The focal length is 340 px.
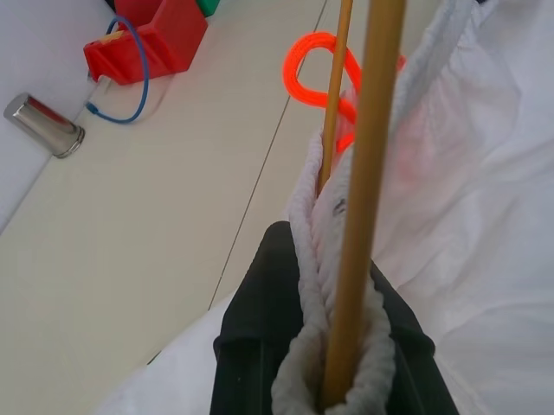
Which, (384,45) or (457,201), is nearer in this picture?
(384,45)

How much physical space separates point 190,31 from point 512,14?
413 mm

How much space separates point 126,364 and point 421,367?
0.284 m

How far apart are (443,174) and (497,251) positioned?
0.175 ft

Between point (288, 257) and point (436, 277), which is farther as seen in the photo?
point (436, 277)

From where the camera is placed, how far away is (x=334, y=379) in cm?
6.1

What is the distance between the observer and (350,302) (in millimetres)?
62

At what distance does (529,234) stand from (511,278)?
0.027 metres

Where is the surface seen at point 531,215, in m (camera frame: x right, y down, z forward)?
(0.142, 0.003, 0.190)

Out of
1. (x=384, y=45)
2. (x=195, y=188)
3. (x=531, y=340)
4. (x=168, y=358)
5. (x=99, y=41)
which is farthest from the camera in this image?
(x=99, y=41)

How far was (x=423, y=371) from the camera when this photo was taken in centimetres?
6.0

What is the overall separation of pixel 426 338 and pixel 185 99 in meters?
0.452

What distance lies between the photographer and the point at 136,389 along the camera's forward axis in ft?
0.841

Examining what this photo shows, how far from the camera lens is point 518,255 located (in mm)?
184

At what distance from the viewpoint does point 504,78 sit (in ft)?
0.666

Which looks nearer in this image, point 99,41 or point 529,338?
point 529,338

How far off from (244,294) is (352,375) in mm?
24

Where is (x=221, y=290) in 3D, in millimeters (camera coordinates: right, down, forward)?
(-45, 65, 275)

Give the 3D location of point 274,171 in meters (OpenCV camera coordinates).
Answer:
(-0.002, -0.035, 0.318)

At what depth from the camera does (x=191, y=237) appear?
0.325 metres

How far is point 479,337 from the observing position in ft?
0.580

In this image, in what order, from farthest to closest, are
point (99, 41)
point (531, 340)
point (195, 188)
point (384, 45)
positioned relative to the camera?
point (99, 41) > point (195, 188) > point (531, 340) > point (384, 45)

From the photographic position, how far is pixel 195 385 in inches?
8.97
